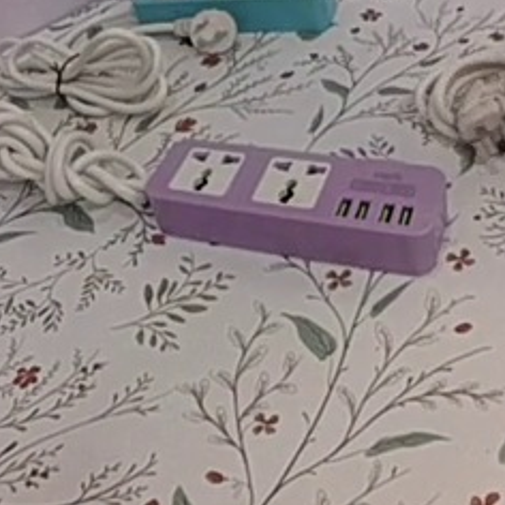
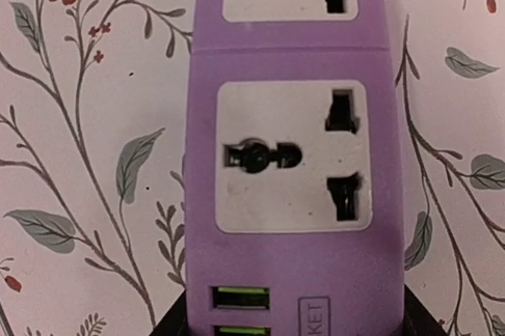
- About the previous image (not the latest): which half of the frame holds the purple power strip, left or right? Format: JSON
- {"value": "right"}
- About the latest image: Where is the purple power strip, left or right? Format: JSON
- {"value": "right"}
